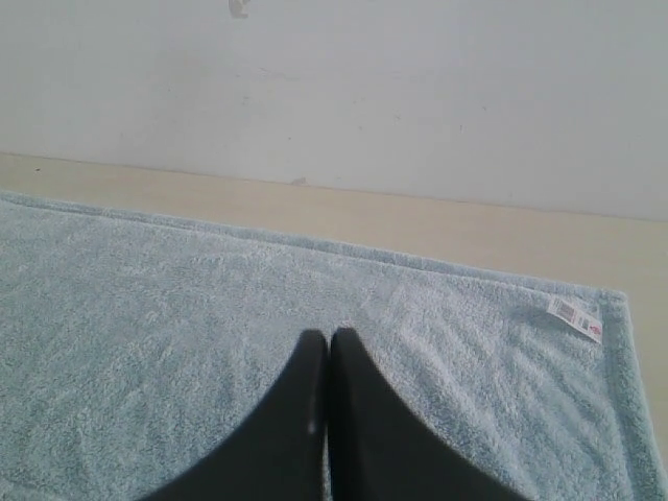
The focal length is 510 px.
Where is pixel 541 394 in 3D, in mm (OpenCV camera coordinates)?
(148, 117, 367)

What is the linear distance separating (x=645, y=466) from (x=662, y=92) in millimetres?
417

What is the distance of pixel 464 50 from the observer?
23.31 inches

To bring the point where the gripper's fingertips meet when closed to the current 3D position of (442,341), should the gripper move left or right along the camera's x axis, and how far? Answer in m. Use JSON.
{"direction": "right", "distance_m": 0.088}

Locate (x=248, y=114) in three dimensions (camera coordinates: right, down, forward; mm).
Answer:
(-112, -156, 696)

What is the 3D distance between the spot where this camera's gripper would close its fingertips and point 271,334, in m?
0.299

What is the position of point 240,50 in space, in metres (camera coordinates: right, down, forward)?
(-0.116, -0.228, 0.659)

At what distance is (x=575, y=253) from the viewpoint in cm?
55.4

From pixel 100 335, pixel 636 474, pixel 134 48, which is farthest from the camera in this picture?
pixel 134 48

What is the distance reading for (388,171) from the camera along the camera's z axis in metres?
0.685

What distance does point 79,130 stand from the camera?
0.767m

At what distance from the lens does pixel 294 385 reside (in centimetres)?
8.9

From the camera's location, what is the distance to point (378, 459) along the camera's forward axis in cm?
6.8

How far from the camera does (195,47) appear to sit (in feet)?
2.206

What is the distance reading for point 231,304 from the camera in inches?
17.33

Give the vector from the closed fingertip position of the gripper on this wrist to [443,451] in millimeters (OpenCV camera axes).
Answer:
(16, -2, -49)

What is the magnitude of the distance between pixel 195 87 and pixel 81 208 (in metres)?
0.222

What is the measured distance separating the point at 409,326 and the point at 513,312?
0.318 ft

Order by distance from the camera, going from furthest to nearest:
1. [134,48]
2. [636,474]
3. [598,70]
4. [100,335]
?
[134,48]
[598,70]
[100,335]
[636,474]

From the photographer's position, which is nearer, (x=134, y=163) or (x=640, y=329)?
(x=640, y=329)

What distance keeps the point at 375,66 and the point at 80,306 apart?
418mm

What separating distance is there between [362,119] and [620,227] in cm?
33.6

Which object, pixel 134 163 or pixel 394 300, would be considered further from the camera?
pixel 134 163

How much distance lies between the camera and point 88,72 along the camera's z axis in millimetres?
722

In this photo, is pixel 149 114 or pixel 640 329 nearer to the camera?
pixel 640 329

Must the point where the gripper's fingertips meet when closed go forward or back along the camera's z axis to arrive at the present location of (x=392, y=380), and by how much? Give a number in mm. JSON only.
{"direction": "forward", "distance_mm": 250}

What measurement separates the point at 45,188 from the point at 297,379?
67.8 cm
